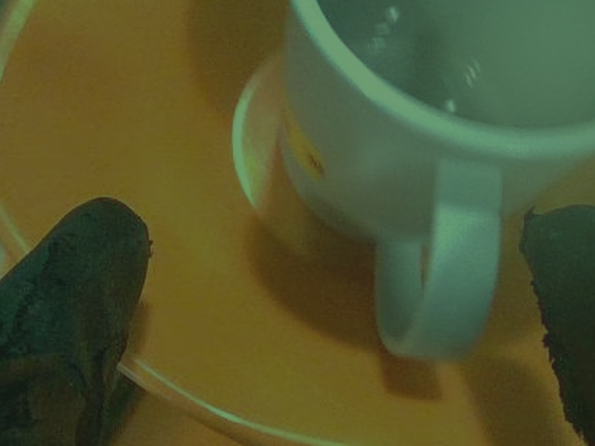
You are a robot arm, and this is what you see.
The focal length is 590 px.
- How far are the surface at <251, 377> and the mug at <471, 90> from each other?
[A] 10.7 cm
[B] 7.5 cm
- [A] 10.7 cm
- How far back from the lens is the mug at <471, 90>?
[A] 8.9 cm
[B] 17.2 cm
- [B] 17.2 cm
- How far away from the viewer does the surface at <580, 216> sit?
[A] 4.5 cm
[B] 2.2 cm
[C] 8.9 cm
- [C] 8.9 cm
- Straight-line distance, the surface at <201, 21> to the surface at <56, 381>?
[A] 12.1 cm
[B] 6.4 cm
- [A] 12.1 cm
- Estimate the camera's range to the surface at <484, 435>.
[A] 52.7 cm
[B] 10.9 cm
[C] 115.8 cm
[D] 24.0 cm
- [B] 10.9 cm
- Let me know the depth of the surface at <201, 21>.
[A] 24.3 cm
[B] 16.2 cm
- [B] 16.2 cm
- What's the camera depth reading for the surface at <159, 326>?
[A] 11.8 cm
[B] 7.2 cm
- [A] 11.8 cm
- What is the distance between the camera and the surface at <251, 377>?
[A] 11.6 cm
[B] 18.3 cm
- [A] 11.6 cm
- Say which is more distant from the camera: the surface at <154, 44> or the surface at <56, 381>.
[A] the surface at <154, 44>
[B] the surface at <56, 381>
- [A] the surface at <154, 44>
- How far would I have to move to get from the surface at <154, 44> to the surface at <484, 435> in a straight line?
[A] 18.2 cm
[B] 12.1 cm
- [B] 12.1 cm
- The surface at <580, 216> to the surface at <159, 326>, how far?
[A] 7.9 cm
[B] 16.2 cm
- [A] 7.9 cm
